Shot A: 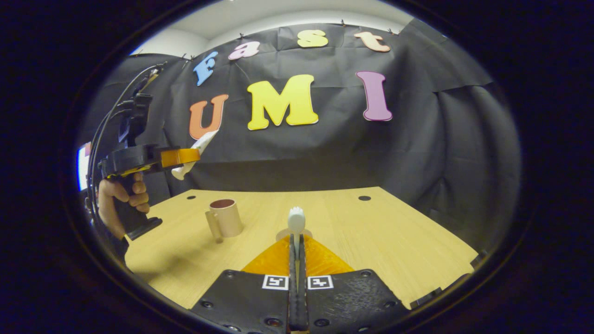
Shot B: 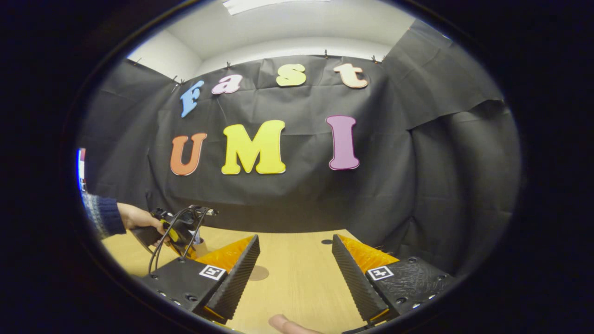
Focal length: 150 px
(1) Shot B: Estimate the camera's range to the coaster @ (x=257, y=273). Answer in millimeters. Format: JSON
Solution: {"result_mm": 350}
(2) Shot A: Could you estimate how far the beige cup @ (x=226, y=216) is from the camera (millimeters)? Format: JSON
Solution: {"result_mm": 319}
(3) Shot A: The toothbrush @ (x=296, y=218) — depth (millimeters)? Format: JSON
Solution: {"result_mm": 132}
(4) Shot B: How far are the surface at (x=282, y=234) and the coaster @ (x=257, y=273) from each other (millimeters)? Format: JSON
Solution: {"result_mm": 360}
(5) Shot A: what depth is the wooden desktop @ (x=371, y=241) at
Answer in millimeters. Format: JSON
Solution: {"result_mm": 288}
